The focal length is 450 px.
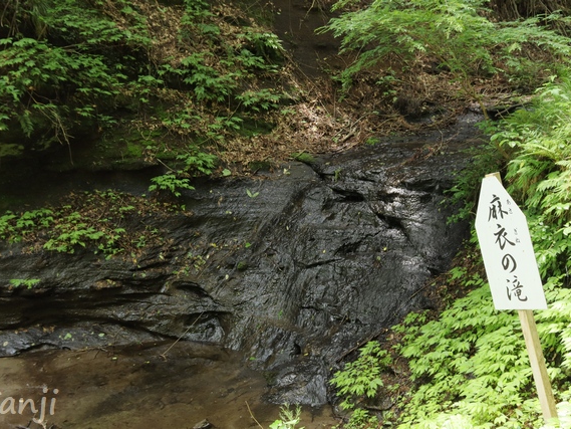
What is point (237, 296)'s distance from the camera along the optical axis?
6826mm

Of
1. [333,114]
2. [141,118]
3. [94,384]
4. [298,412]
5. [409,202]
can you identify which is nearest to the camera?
[298,412]

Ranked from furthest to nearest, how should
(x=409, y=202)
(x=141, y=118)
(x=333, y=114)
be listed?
1. (x=333, y=114)
2. (x=141, y=118)
3. (x=409, y=202)

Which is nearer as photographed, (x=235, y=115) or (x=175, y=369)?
(x=175, y=369)

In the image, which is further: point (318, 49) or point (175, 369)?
point (318, 49)

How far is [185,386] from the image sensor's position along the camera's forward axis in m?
5.65

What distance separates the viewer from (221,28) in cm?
1050

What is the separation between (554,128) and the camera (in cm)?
429

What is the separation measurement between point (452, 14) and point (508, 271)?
3.44 meters

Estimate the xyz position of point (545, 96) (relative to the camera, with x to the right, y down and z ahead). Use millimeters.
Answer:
(3132, -1415, 5447)

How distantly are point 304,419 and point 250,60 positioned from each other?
788cm

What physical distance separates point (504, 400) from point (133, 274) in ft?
17.7

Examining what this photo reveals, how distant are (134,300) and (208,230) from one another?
1.62 metres

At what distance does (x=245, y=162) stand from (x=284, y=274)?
8.65 feet

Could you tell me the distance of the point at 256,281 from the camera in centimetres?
691

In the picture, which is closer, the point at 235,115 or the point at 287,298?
the point at 287,298

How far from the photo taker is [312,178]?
26.5ft

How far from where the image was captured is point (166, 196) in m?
7.89

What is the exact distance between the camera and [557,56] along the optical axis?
1145 centimetres

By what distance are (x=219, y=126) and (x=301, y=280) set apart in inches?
151

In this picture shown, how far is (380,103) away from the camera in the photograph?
10.5 m

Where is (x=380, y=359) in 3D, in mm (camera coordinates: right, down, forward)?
(1094, 1659, 5173)

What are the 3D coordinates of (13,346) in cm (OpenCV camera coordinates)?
(-380, 184, 626)
